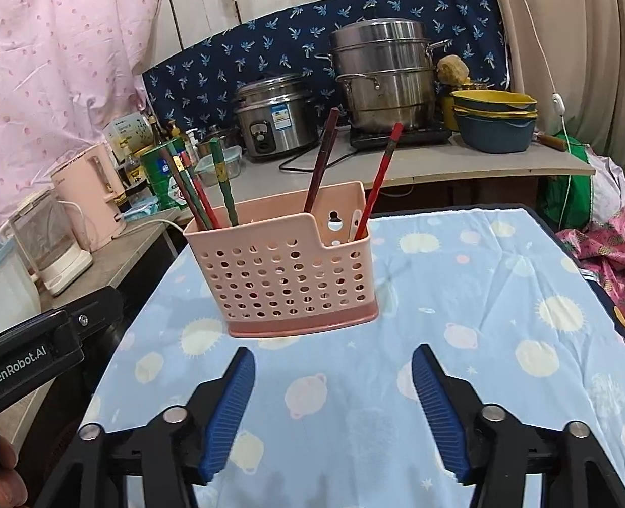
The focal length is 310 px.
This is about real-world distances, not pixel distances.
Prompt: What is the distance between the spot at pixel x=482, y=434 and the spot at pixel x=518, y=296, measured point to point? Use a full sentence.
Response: distance from the spot at pixel x=482, y=434 to the spot at pixel x=518, y=296 is roughly 32.5 centimeters

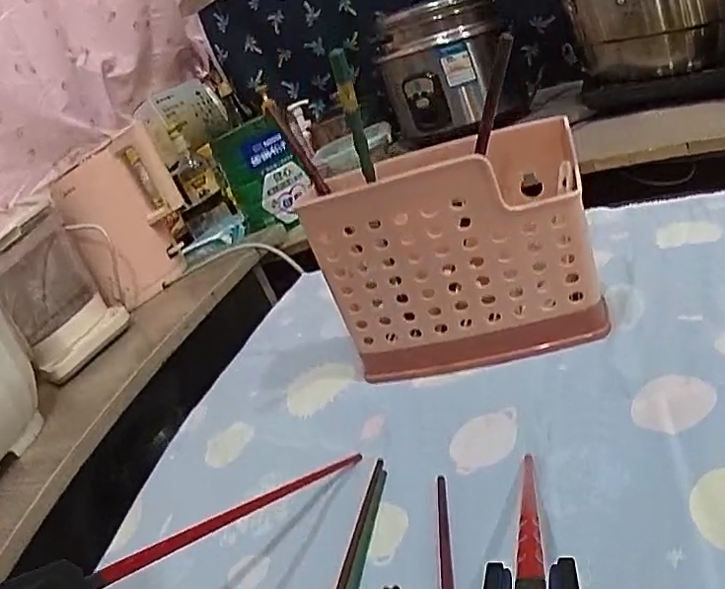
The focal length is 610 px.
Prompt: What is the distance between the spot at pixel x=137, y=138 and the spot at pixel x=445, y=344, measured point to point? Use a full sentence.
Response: distance from the spot at pixel x=137, y=138 to the spot at pixel x=445, y=344 is roughly 64.3 centimeters

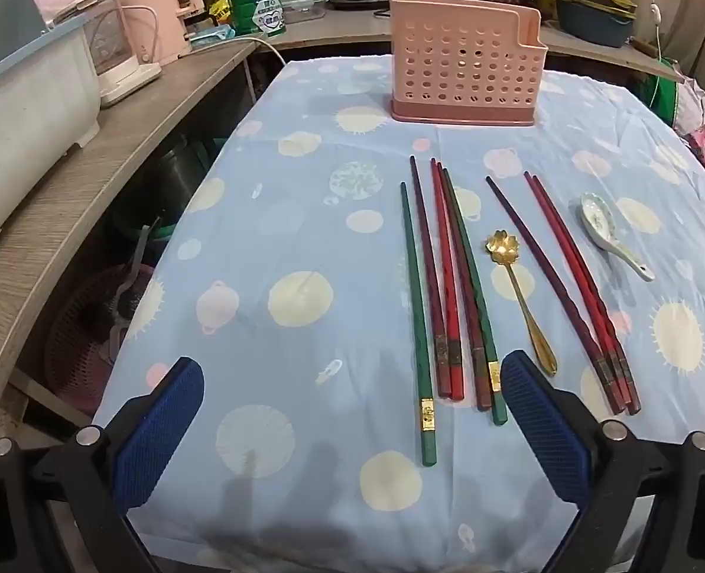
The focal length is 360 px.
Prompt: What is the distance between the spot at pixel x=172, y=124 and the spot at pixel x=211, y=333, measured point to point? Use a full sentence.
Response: distance from the spot at pixel x=172, y=124 to the spot at pixel x=211, y=333 is roughly 31.3 centimeters

